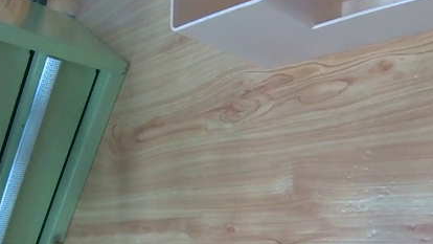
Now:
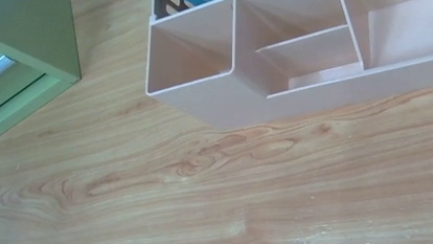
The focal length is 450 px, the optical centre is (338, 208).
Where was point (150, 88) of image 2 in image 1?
[175, 21]
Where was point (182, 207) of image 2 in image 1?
[226, 158]
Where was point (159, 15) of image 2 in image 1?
out of view
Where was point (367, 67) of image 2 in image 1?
out of view
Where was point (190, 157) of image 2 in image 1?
[234, 101]
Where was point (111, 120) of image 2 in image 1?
[154, 58]
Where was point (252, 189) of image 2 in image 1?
[300, 139]
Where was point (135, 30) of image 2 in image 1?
out of view
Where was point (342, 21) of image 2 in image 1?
out of view
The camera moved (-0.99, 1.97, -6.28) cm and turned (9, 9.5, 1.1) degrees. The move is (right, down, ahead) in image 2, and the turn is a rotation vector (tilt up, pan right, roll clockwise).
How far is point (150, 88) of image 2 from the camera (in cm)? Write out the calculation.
In image 1: (175, 21)
Lens distortion: small
Without the rotation = (175, 21) rotated by (-9, -9.5, -1.1) degrees = (93, 93)
Parallax in x = 93 - 150 = -57 px
Pixels from centre = 93 - 338 = -245 px
Depth = (focal length * move right - pixels from centre * move ahead) / parallax = (450 * (-0.99) - (-245) * (-6.28)) / (-57) = (-445.5 - 1538.6) / (-57) = -1984.1 / (-57) = 34.8 cm
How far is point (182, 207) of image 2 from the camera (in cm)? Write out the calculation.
In image 1: (226, 158)
Lens distortion: small
Without the rotation = (226, 158) rotated by (-9, -9.5, -1.1) degrees = (143, 231)
Parallax in x = 143 - 182 = -39 px
Pixels from centre = 143 - 338 = -195 px
Depth = (focal length * move right - pixels from centre * move ahead) / parallax = (450 * (-0.99) - (-195) * (-6.28)) / (-39) = (-445.5 - 1224.6) / (-39) = -1670.1 / (-39) = 42.8 cm
